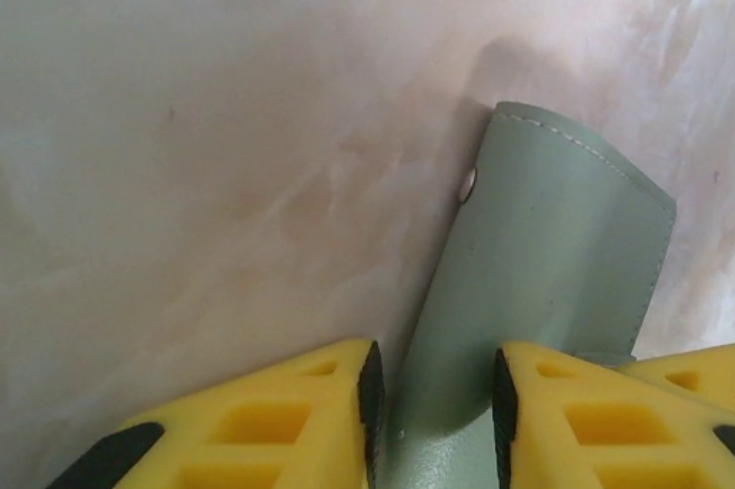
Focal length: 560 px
**Move the end effector until it points at the tiny snap at pixel x=468, y=187 — how far in each direction, sideways and vertical?
(A) right: 0.5 cm and down: 2.4 cm
(B) right: 0.5 cm and up: 2.4 cm**
B

**How much more forward travel do the fingers need to be level with the tiny snap at pixel x=468, y=187? Report lengths in cm.**
1.8 cm.

